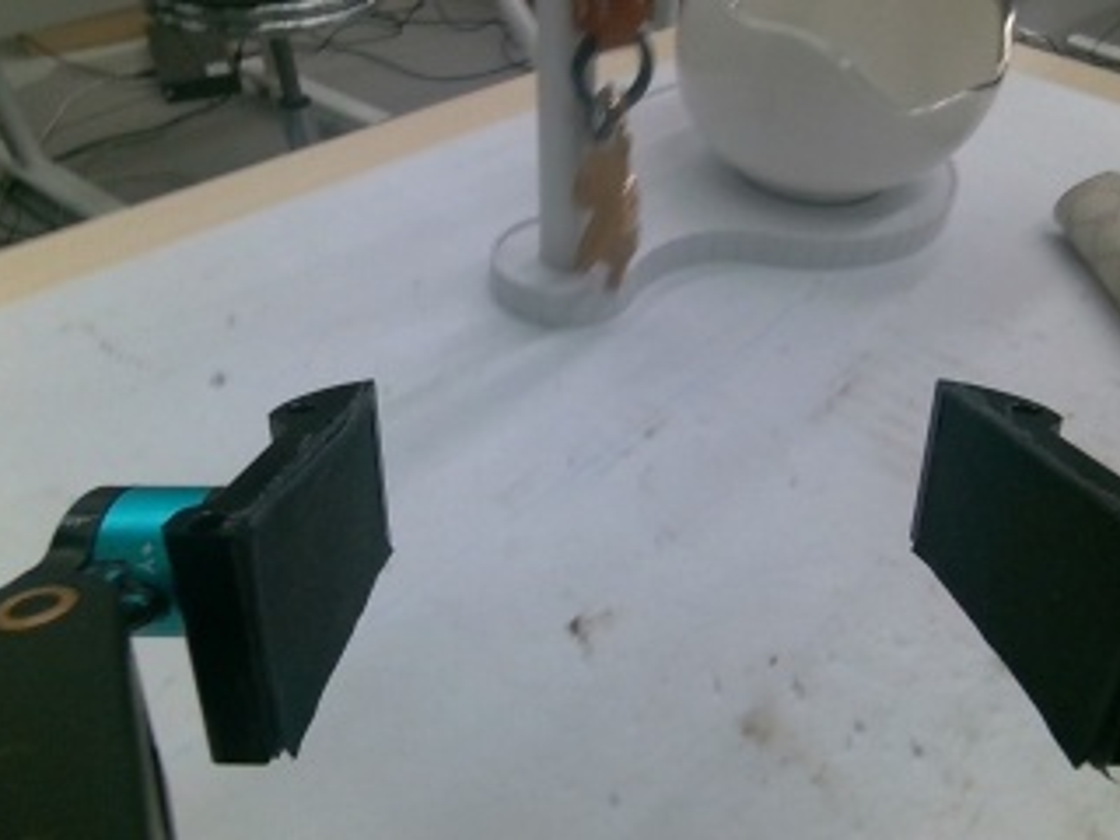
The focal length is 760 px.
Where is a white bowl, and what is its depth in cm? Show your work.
Position in the image: (838, 89)
Opposite edges: (684, 101), (992, 101)
Size in pixels = 992 - 684 = 308 px
Actual size ≈ 12.1 cm
Distance from the camera = focal length · actual size / size in pixels = 760 · 12.1 / 308 = 29.9 cm
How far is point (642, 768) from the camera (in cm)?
17.7
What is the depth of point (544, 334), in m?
0.28
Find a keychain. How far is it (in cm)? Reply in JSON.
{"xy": [607, 229], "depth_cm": 26.4}
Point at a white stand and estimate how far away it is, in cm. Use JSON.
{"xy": [715, 218], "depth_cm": 32.1}
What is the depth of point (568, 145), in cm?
25.7
